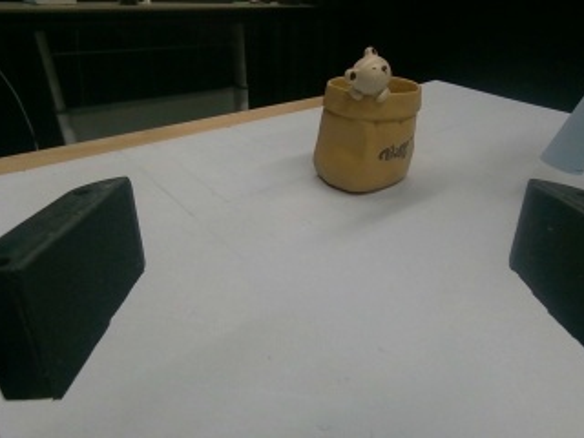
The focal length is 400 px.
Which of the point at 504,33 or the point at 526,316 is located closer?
the point at 526,316

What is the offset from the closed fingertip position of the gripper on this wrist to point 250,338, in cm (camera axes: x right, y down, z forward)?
(-2.8, 6.1, 8.2)

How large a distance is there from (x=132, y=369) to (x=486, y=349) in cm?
16.2

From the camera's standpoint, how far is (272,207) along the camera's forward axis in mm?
298

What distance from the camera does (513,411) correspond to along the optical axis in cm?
15.7

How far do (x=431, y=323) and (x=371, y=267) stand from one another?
0.05 m

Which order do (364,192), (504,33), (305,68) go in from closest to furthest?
(364,192), (504,33), (305,68)

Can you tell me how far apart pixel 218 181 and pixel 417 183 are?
0.17 meters

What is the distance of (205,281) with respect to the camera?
0.23 meters

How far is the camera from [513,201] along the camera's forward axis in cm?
31.0

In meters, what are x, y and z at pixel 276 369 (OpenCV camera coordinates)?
(-0.007, 0.066, 0.175)

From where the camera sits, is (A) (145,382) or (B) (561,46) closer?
(A) (145,382)

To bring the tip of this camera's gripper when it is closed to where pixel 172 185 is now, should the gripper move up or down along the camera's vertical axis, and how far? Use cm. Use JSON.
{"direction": "up", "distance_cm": 2.3}

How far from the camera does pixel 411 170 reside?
0.36 metres

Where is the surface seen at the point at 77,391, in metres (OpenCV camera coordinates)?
(-0.088, 0.071, 0.165)

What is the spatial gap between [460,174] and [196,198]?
0.23m

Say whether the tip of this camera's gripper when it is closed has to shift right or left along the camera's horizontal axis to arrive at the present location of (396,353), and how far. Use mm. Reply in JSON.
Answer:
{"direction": "right", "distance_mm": 40}

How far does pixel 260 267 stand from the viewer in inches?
9.29

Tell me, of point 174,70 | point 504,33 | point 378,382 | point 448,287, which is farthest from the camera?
point 174,70

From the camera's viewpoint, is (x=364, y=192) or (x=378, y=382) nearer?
(x=378, y=382)

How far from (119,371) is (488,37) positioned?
910 millimetres

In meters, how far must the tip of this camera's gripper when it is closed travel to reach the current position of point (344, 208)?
0.19

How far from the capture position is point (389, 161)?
0.31 meters

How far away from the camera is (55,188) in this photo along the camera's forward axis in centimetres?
31.8

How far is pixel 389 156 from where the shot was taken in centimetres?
30.4

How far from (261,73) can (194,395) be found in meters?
1.91

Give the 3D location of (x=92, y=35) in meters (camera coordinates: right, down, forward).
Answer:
(-0.731, -0.673, 1.474)
